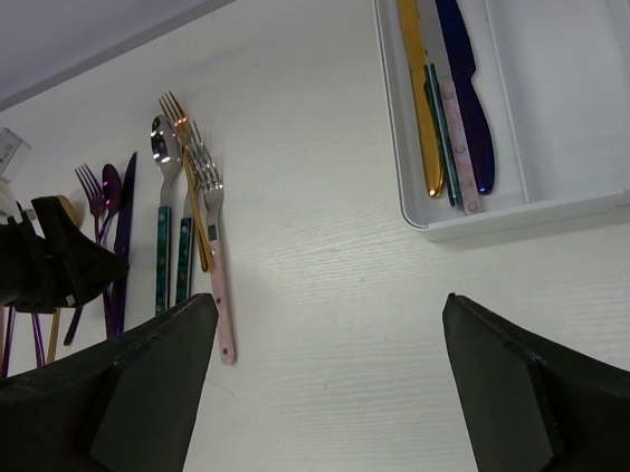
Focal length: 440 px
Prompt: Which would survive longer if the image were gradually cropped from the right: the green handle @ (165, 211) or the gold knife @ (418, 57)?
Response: the green handle

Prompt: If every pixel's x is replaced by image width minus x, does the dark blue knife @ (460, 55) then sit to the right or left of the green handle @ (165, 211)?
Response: left

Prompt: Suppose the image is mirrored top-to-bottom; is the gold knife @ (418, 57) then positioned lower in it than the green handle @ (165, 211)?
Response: yes

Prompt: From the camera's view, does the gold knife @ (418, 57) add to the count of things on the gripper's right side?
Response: yes

